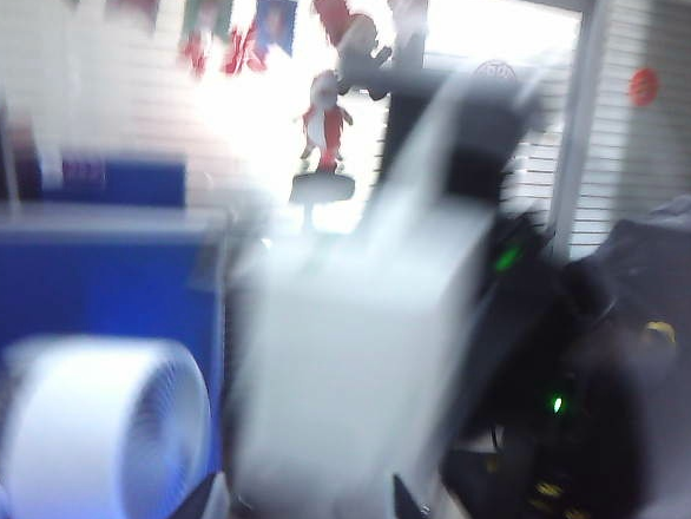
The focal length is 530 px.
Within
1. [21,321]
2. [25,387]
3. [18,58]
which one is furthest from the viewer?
[18,58]

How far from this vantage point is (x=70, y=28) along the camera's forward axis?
139.8 cm

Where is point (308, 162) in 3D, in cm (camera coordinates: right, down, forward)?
(-11.4, -30.0, 165.5)

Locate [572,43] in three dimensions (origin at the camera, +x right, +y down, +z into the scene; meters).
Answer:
(0.705, -0.672, 1.670)

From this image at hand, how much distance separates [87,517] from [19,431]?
91 mm

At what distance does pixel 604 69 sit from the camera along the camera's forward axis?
66.87 inches

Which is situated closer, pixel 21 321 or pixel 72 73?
pixel 21 321

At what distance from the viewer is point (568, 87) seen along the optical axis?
169.4cm

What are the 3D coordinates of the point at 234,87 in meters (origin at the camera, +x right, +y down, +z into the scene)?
(-0.320, -0.493, 1.558)

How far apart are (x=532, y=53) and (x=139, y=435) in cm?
160.5

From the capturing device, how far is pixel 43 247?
62.8 centimetres

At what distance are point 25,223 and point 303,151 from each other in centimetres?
109.4

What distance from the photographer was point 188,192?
1577 millimetres

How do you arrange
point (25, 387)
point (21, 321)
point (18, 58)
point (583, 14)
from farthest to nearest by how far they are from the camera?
point (583, 14) → point (18, 58) → point (21, 321) → point (25, 387)

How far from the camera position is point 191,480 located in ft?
1.764

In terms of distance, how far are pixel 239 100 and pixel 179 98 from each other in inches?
6.50

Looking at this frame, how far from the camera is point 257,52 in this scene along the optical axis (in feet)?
5.092

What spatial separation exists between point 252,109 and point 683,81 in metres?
1.399

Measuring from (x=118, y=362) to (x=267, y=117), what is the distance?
4.066 ft

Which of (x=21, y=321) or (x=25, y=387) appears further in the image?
(x=21, y=321)

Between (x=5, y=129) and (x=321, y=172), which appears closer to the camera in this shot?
(x=5, y=129)

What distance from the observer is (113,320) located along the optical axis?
26.05 inches

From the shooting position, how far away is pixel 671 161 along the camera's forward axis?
1805 millimetres
